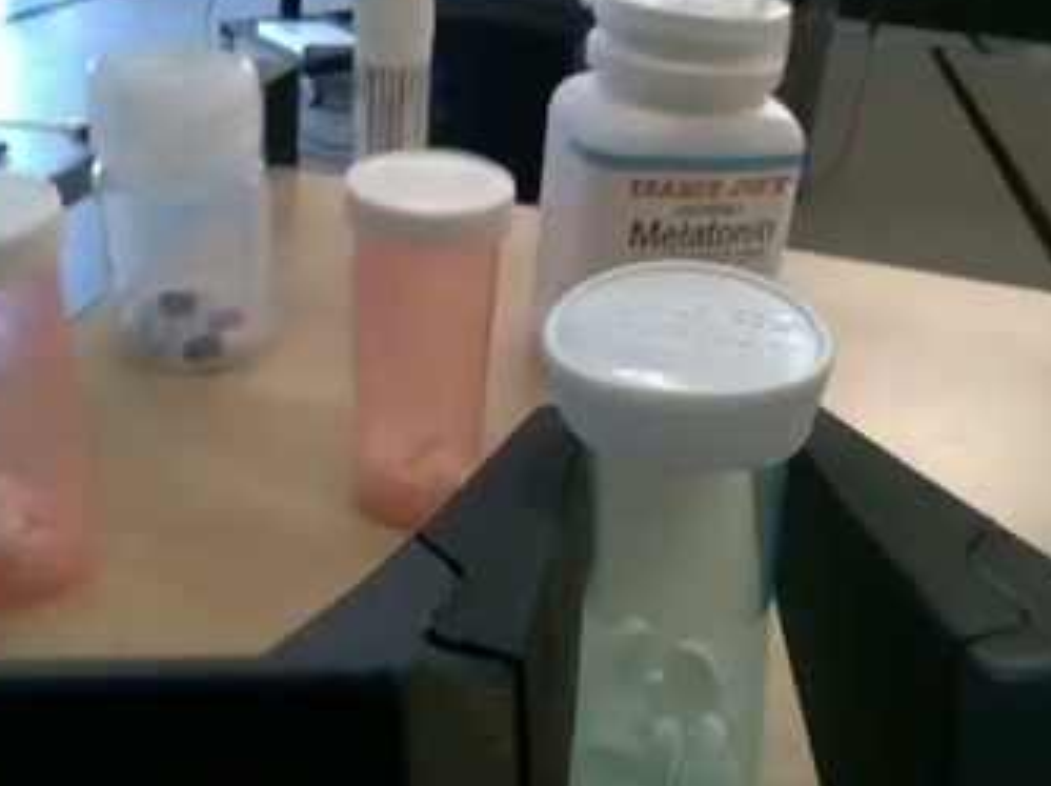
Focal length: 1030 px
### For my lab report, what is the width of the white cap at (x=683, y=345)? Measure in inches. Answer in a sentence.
The breadth of the white cap at (x=683, y=345) is about 1.0 inches.

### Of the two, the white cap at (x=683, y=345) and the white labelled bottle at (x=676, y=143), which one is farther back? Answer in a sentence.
Out of the white cap at (x=683, y=345) and the white labelled bottle at (x=676, y=143), the one further from the camera is the white labelled bottle.

